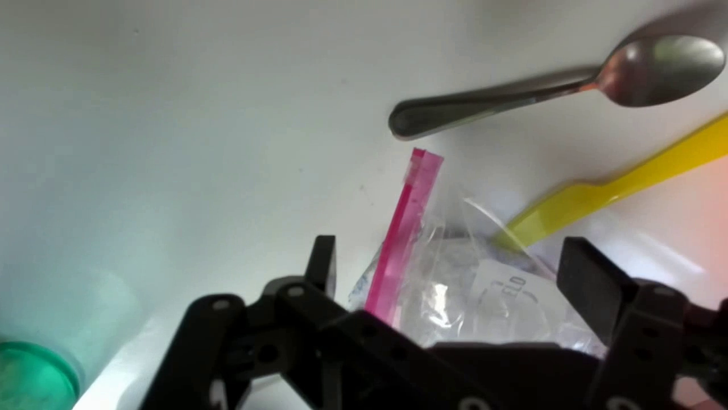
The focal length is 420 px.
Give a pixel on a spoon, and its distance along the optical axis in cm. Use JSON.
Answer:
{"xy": [660, 70], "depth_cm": 21.1}

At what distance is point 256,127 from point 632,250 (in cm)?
23.9

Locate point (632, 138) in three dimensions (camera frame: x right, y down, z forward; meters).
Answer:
(0.149, -0.039, 0.235)

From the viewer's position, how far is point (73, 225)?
9.02 inches

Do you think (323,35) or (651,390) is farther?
(323,35)

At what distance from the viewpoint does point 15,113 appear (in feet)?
0.67

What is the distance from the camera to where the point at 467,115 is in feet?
0.72

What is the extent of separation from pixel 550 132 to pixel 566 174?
29mm

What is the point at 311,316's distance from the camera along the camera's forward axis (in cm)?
10.3

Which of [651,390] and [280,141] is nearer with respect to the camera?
[651,390]

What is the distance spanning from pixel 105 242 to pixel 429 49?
0.672 feet

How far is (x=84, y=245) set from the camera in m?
0.23

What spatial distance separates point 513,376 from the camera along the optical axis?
0.284 feet

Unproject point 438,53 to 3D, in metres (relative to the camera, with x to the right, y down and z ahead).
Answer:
(0.036, -0.077, 0.209)

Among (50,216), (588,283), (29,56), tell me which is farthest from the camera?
(50,216)

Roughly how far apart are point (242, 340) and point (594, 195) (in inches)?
8.66

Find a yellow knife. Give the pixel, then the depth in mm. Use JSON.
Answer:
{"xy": [603, 196], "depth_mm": 246}

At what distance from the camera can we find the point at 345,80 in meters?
0.21

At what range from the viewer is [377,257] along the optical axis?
25.0 cm
